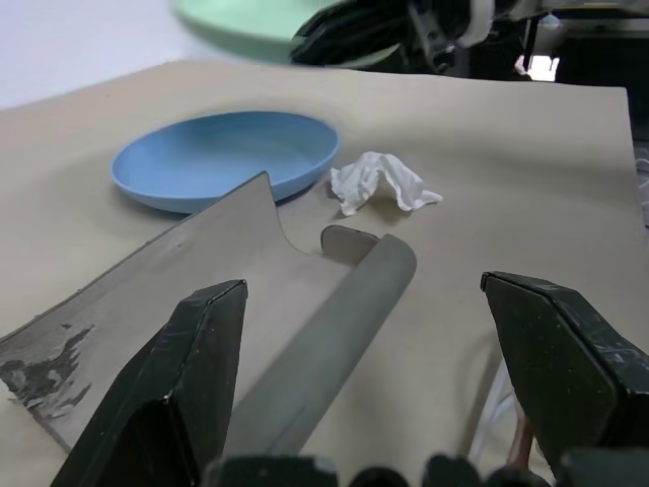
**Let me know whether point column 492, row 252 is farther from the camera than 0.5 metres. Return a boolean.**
False

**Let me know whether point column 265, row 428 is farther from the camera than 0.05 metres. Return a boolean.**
True

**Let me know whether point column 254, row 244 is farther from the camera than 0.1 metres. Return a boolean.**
True

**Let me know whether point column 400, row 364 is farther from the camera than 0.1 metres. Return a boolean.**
True

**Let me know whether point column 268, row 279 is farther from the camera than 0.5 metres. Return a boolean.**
False

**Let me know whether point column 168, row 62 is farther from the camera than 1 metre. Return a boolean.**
False

